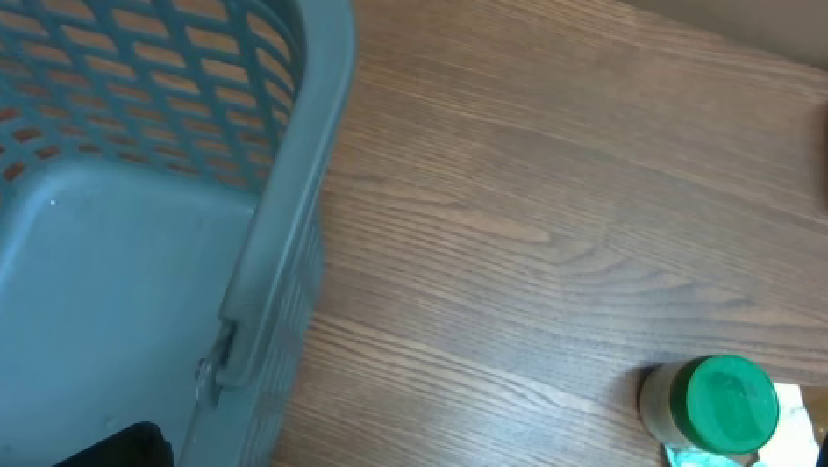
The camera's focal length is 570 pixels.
- the jar span across (inches): 2.4
- line length the jar located at (x=707, y=395) to the grey basket located at (x=123, y=132) (inches): 16.7
- length (the jar) (inches): 3.8
